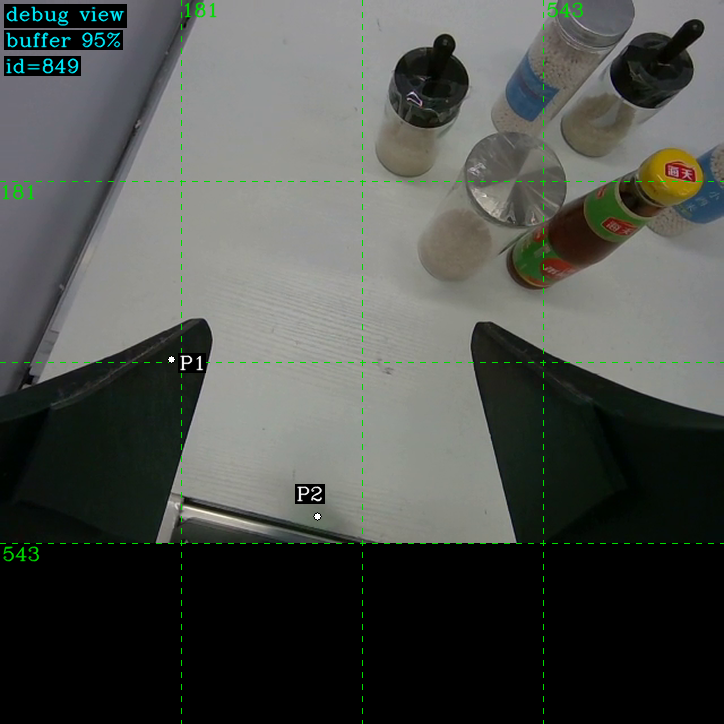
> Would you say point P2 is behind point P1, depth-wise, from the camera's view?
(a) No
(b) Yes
(b)
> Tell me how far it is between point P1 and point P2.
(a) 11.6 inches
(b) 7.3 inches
(a)
